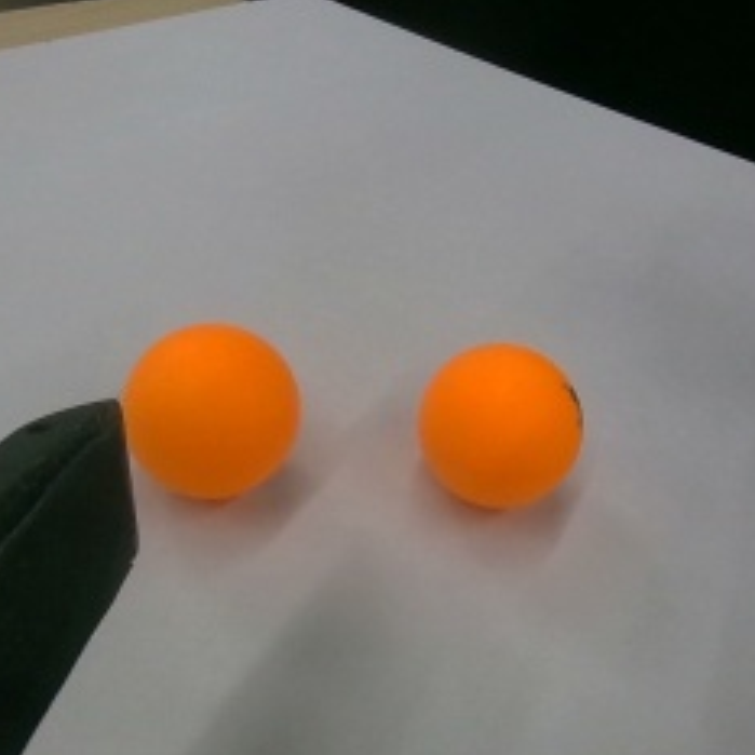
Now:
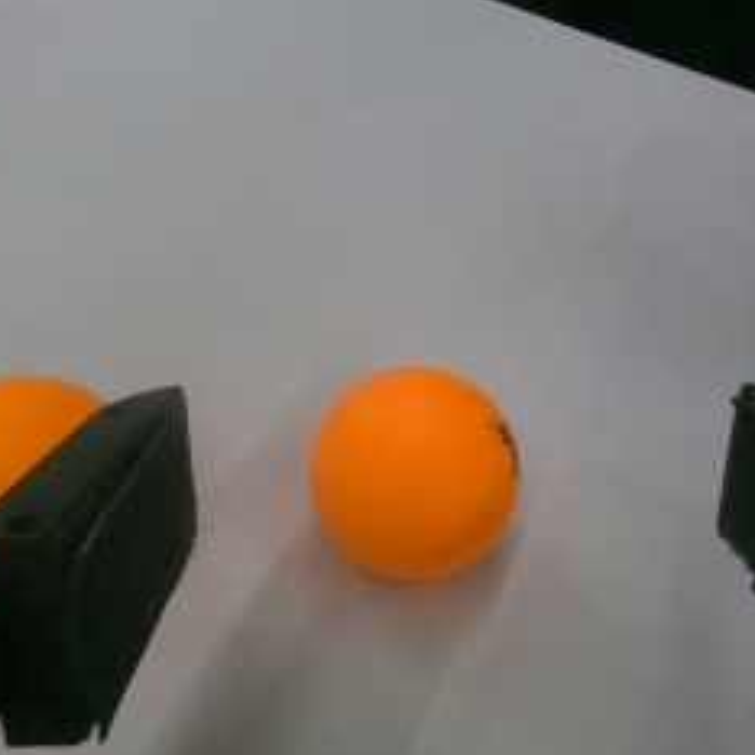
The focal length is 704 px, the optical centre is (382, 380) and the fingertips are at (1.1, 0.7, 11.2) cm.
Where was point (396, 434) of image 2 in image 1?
[491, 386]
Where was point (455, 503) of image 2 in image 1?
[532, 448]
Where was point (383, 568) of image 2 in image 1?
[474, 498]
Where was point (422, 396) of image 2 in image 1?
[510, 365]
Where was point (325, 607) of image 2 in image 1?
[422, 532]
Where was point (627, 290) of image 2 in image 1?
[668, 320]
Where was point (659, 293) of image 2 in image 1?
[695, 324]
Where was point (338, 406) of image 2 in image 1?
[445, 370]
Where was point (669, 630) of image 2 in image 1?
[702, 575]
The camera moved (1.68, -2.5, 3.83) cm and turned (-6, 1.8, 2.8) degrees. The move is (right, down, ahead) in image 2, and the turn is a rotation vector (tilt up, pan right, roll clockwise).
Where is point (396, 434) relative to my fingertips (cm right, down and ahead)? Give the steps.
In image 1: (491, 386)
Lens distortion: small
Corrected for the turn = (491, 386) rotated by (6, -1.8, -2.8) degrees = (467, 307)
Disparity in y = 307 - 434 = -127 px
Pixels from centre = 307 - 380 = -73 px
Depth = (focal length * move down - pixels from centre * move ahead) / disparity = (704 * (-2.5) - (-73) * 3.83) / (-127) = (-1760 - (-279.59)) / (-127) = -1480.41 / (-127) = 11.7 cm
Right of the camera = (x - centre x) * depth / focal length = (396 - 382) * 11.7 / 704 = 0.2 cm
Down from the camera = (y - centre y) * depth / focal length = (434 - 380) * 11.7 / 704 = 0.9 cm
Offset = (right, down, depth) - fingertips = (0.2, 0.9, 11.7) - (1.1, 0.7, 11.2) = (-0.9, 0.2, 0.5) cm
Between the fingers? yes
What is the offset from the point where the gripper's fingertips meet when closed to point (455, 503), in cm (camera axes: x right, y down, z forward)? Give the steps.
In image 1: (532, 448)
Lens distortion: small
Corrected for the turn = (532, 448) rotated by (6, -1.8, -2.8) degrees = (510, 367)
Disparity in y = 367 - 503 = -136 px
Pixels from centre = 367 - 380 = -13 px
Depth = (focal length * move down - pixels from centre * move ahead) / disparity = (704 * (-2.5) - (-13) * 3.83) / (-136) = (-1760 - (-49.79)) / (-136) = -1710.21 / (-136) = 12.6 cm
Right of the camera = (x - centre x) * depth / focal length = (455 - 382) * 12.6 / 704 = 1.3 cm
Down from the camera = (y - centre y) * depth / focal length = (503 - 380) * 12.6 / 704 = 2.2 cm
Offset = (right, down, depth) - fingertips = (1.3, 2.2, 12.6) - (1.1, 0.7, 11.2) = (0.2, 1.5, 1.4) cm
Between the fingers? no
